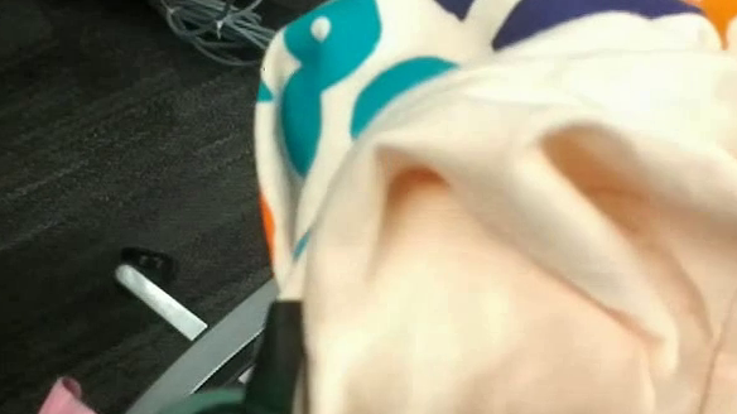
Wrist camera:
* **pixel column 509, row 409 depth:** 143 mm.
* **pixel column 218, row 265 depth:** 1251 mm.
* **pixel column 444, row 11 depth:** 176 mm.
